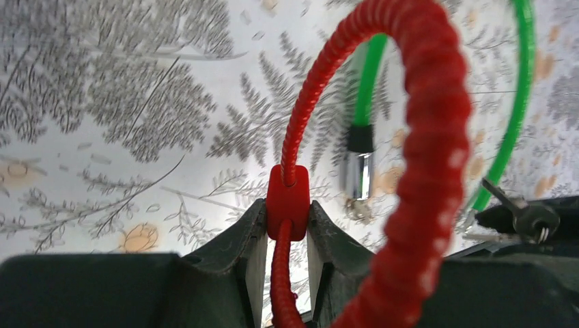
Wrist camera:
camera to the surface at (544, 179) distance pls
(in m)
0.471 metres
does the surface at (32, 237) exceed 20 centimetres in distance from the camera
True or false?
false
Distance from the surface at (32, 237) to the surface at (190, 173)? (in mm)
81 millimetres
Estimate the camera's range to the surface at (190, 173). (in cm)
17.6 centimetres
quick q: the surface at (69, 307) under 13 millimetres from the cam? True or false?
false
